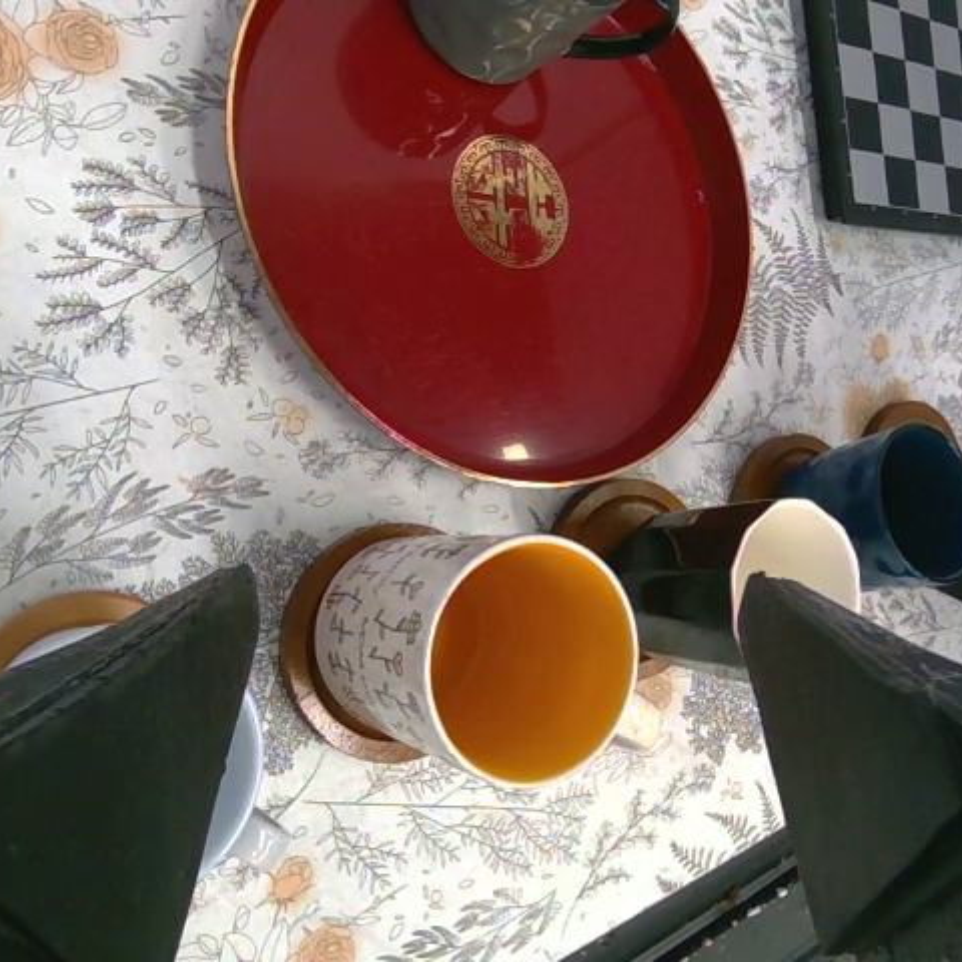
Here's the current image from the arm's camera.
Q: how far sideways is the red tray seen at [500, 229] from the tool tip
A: left by 0.5 cm
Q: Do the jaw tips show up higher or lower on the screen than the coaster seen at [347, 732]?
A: higher
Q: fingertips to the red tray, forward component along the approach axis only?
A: 30.7 cm
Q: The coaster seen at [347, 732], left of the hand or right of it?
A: left
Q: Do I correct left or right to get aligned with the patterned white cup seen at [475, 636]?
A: left
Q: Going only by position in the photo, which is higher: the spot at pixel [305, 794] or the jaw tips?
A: the jaw tips
